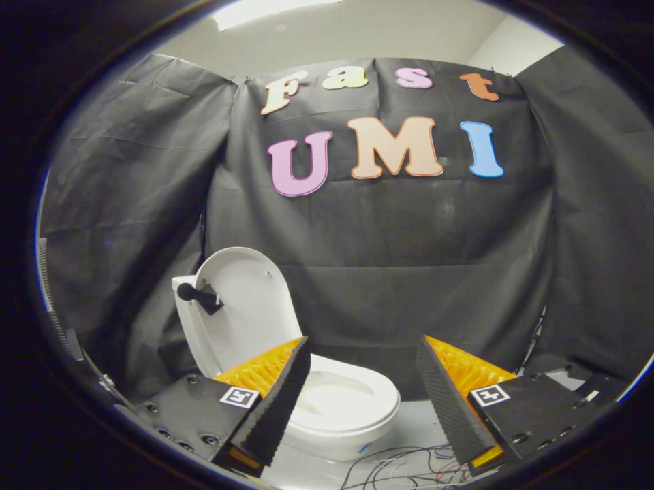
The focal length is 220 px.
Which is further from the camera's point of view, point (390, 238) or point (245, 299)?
point (390, 238)

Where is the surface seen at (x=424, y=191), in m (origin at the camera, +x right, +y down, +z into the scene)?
(0.334, -0.221, 0.708)

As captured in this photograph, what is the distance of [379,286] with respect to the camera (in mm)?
760

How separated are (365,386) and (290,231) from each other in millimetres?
672

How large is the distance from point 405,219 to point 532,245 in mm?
517

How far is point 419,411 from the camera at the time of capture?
1.809ft

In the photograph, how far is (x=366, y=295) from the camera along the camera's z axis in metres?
0.772

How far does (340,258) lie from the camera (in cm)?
80.7

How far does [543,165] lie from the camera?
0.529 m

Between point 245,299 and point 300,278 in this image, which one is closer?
point 245,299

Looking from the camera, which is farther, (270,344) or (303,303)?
(303,303)

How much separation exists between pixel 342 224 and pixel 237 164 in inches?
24.65

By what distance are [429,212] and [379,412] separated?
27.57 inches

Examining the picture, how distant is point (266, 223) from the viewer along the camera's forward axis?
90.8 cm

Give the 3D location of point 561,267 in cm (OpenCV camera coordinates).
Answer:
(86.5, 8.8, 47.9)

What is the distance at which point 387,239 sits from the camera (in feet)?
2.478

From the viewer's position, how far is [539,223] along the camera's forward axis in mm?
550

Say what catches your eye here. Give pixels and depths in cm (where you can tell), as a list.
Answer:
- black handle [196, 295]: 41.3 cm
- small white toilet [343, 407]
